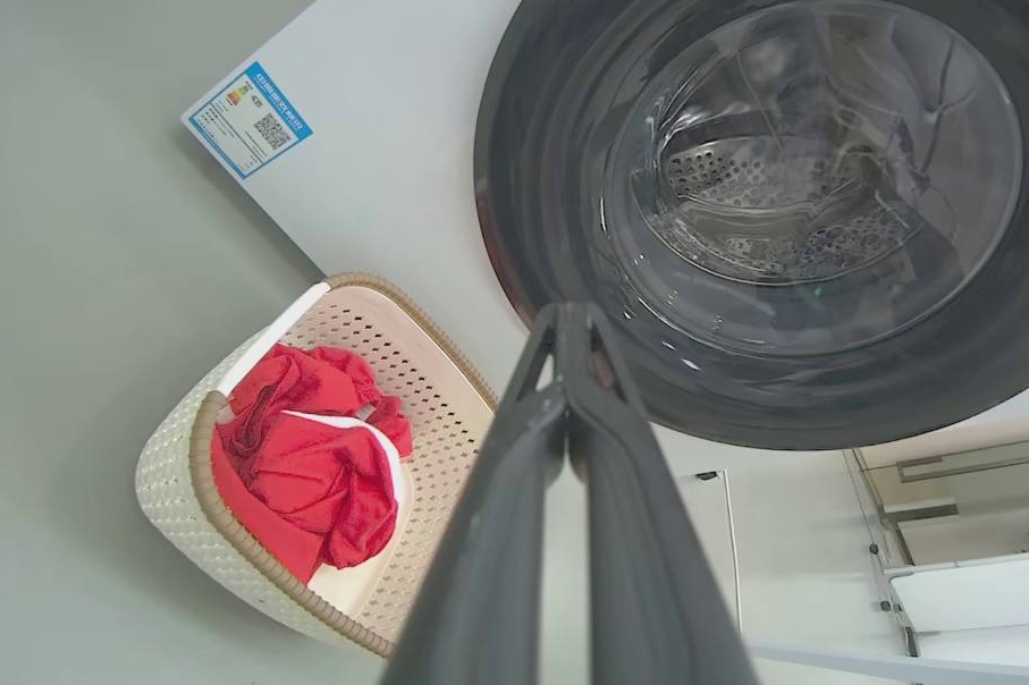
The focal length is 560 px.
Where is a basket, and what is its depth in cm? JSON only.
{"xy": [351, 314], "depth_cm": 48.9}
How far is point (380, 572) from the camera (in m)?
0.549
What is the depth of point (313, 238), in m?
0.545
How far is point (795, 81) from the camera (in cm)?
40.7
